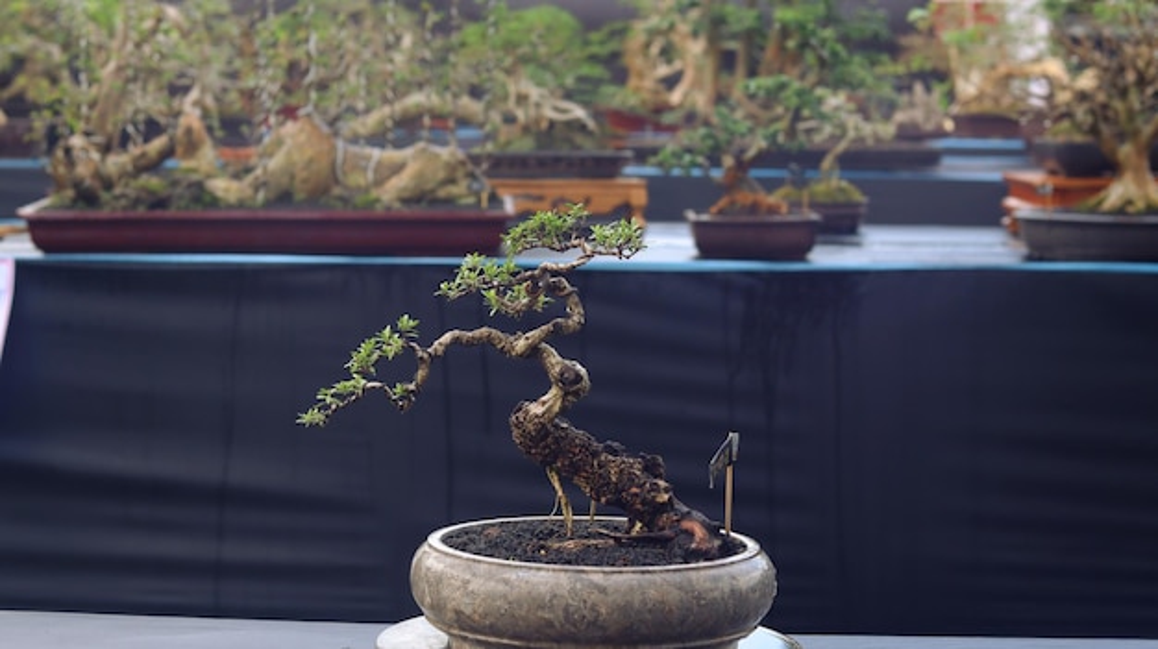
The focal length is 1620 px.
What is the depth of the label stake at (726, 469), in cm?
221.9
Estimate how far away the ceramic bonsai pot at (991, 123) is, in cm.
782.4
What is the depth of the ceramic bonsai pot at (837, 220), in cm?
518.0
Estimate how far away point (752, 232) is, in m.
3.854
